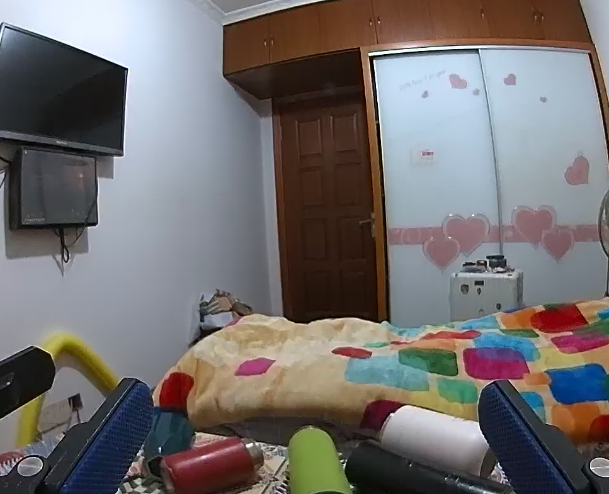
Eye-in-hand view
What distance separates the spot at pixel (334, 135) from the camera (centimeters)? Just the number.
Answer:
300.4
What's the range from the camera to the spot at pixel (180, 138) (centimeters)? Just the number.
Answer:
212.7
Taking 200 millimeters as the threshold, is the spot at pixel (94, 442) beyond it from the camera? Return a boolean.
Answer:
false
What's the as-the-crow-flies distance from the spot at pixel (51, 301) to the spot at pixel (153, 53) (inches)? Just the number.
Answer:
55.7
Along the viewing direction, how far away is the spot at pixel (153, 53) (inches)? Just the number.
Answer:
73.2
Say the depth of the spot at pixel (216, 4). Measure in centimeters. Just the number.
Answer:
235.6
